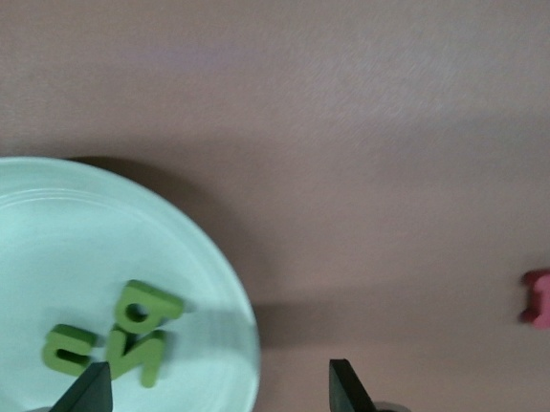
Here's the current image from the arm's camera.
(1) Suppose someone nudged the green n-shaped letter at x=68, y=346 closer to the gripper. In the camera's view, would it shift left or right?
A) right
B) left
Solution: A)
(2) If the gripper pushed the green n-shaped letter sideways away from itself, which way would the green n-shaped letter slide, right or left, from the camera's view?
A) left
B) right
Solution: A)
